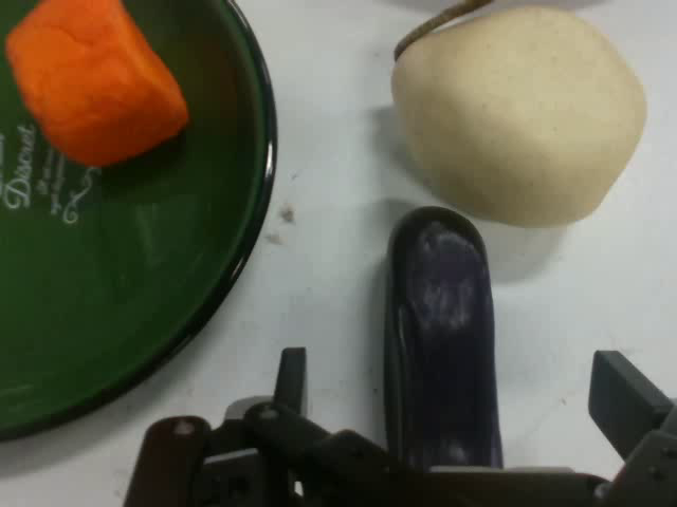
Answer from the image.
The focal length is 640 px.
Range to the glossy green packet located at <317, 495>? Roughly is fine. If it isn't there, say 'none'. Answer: none
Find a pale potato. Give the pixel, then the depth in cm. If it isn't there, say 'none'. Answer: <519, 112>, 21cm
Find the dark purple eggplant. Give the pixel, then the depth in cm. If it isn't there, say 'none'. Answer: <440, 306>, 21cm
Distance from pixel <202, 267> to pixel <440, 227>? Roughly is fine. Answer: 9cm
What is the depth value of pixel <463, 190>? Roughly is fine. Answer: 23cm
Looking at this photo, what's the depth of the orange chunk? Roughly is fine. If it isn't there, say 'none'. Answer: 23cm
